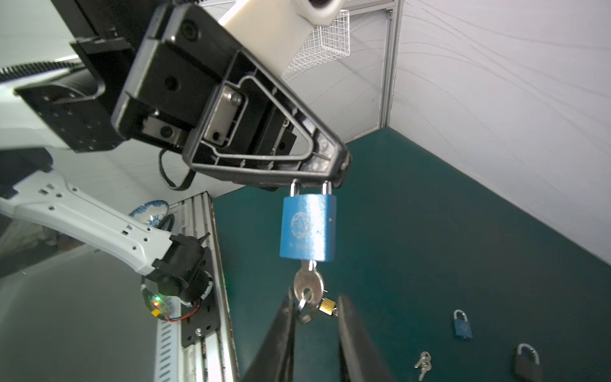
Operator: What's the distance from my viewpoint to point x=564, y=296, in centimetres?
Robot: 39.9 centimetres
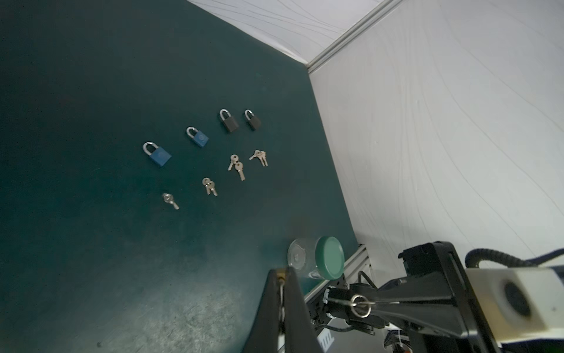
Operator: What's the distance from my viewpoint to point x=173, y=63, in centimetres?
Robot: 41.3 centimetres
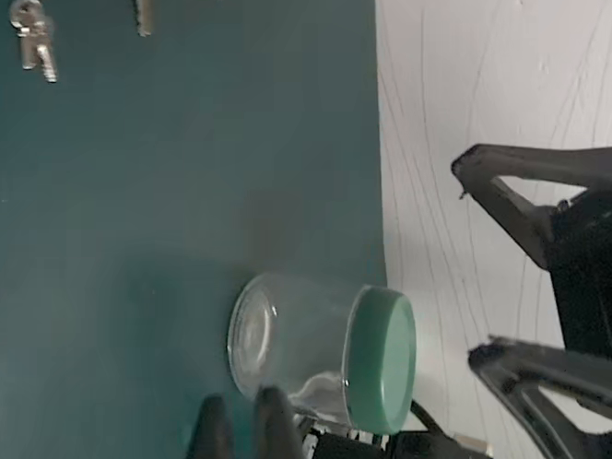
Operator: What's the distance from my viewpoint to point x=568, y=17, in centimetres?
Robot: 70.0 centimetres
